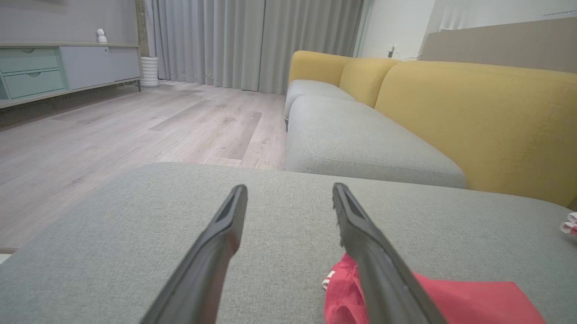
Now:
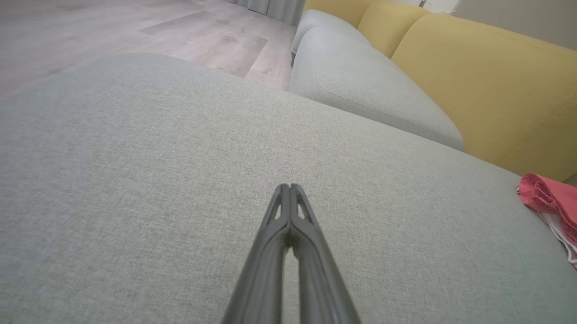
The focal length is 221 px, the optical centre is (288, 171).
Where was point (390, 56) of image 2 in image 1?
[374, 106]
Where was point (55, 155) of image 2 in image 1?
[75, 292]
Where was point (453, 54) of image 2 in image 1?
[428, 94]
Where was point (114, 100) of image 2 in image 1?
[125, 223]
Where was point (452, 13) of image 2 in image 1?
[420, 57]
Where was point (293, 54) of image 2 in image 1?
[286, 121]
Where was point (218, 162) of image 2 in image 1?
hidden
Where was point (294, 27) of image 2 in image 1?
[283, 96]
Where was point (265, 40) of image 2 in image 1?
[260, 113]
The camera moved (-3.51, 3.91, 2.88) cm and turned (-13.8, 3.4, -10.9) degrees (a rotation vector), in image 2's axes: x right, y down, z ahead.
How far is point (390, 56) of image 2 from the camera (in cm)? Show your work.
Match in image 1: (374, 106)
Lens distortion: small
Corrected for the turn = (374, 106) rotated by (13.8, -3.4, 10.9) degrees = (383, 64)
Disparity in y = 64 - 56 = 8 px, too small to triangulate
Estimated depth ~ 151.9 cm
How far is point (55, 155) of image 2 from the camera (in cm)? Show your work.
Match in image 1: (75, 292)
Lens distortion: too large to triangulate
Estimated depth ~ 17.3 cm
